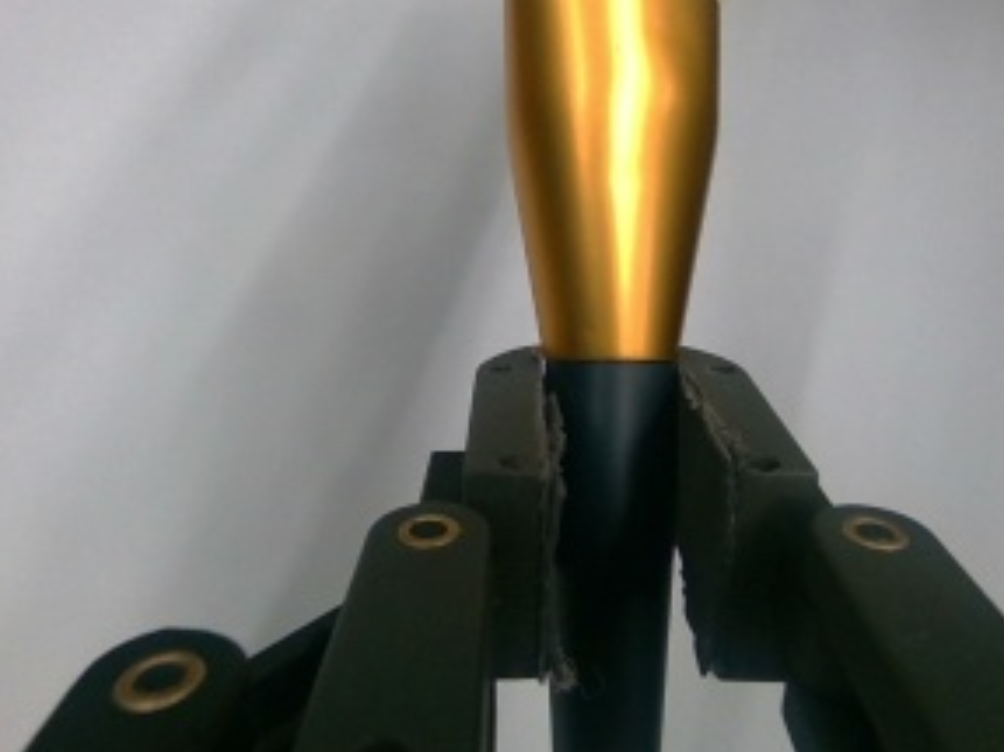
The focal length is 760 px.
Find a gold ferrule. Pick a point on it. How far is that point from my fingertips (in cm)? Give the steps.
Where the fingertips would meet: pixel (607, 407), depth ≈ 11.2 cm
Gold ferrule: pixel (613, 19), depth ≈ 7.8 cm
Forward = object depth - fingertip depth = 7.8 - 11.2 = -3.4 cm
Right of the fingertips ≈ -0.3 cm
Down from the fingertips ≈ -4.2 cm
Distance = √(forward² + right² + down²) = √((-3.4)² + (-0.3)² + (-4.2)²) = 5.4 cm
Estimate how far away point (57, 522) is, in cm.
18.1
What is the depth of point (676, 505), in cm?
8.5
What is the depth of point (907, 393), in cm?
20.5
